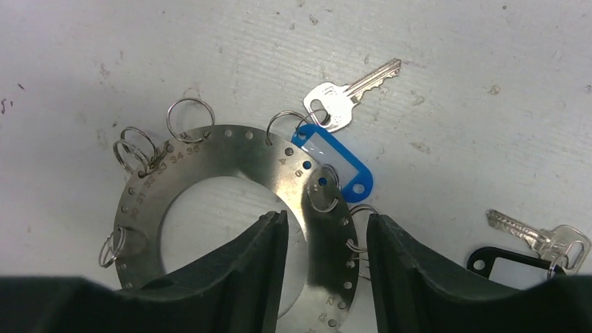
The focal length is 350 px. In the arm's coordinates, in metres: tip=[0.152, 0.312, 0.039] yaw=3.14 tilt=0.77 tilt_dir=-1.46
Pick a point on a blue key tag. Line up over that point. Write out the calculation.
Blue key tag: at (311, 138)
Spot straight below the gripper: (333, 205)
Gap right in the image ≈ -0.012 m
Gap up in the image ≈ 0.034 m
Image right, in the arm's axes = (cos(yaw), sin(yaw)) = (cos(3.14), sin(3.14)) = (-1.000, 0.002)
Image up, in the arm's axes = (-sin(yaw), cos(yaw)) = (-0.002, -1.000)
Move = gap right * image right + gap up * image up = -0.012 * (-1.000, 0.002) + 0.034 * (-0.002, -1.000) = (0.012, -0.034) m
New position = tip + move = (0.152, 0.312) + (0.012, -0.034) = (0.164, 0.278) m
Length of the move = sqrt(0.012^2 + (-0.034)^2) = 0.036 m
Lined up to begin with (within 0.02 m)? 0.036 >= 0.02, so no
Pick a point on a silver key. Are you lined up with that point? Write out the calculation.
Silver key: at (551, 242)
Spot straight below the gripper: (333, 205)
Gap right in the image ≈ 0.109 m
Gap up in the image ≈ -0.017 m
Image right, in the arm's axes = (cos(yaw), sin(yaw)) = (cos(3.14), sin(3.14)) = (-1.000, 0.002)
Image up, in the arm's axes = (-sin(yaw), cos(yaw)) = (-0.002, -1.000)
Move = gap right * image right + gap up * image up = 0.109 * (-1.000, 0.002) + (-0.017) * (-0.002, -1.000) = (-0.109, 0.017) m
New position = tip + move = (0.152, 0.312) + (-0.109, 0.017) = (0.043, 0.329) m
Length of the move = sqrt((-0.109)^2 + 0.017^2) = 0.110 m
Lined up (within 0.02 m)? 0.110 >= 0.02, so no
